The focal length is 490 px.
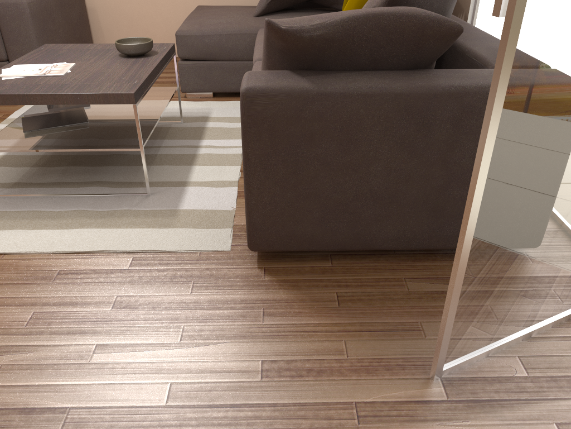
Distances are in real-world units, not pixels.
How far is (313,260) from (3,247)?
4.53 ft

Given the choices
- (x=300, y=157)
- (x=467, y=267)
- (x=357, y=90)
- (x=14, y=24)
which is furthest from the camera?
(x=14, y=24)

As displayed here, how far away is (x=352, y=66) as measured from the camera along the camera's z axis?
1893 millimetres

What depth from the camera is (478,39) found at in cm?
240

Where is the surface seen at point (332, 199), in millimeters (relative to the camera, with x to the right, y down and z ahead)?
(183, -60, 1945)

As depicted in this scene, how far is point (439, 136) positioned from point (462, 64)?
0.65 metres

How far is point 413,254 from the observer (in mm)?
2166

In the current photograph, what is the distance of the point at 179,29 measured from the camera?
385cm

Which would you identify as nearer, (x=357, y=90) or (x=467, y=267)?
(x=467, y=267)

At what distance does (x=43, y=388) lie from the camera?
1549 mm

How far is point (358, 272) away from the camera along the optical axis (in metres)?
2.06

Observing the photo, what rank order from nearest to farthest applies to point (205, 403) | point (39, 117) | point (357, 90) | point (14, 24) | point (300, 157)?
1. point (205, 403)
2. point (357, 90)
3. point (300, 157)
4. point (39, 117)
5. point (14, 24)

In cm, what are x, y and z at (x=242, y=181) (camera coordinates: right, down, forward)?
(-24, -18, 277)

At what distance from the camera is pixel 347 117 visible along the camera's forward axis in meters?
1.78

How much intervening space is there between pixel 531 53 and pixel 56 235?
205 cm

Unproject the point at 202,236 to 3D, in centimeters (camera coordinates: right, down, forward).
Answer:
(-39, 10, 229)

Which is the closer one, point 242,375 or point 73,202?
point 242,375

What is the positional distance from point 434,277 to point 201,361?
1.00 m

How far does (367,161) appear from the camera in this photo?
73.5 inches

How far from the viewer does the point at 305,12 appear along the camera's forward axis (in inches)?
166

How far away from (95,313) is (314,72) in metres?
1.23

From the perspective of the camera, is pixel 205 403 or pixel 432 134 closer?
pixel 205 403

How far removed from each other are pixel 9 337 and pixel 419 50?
5.91ft
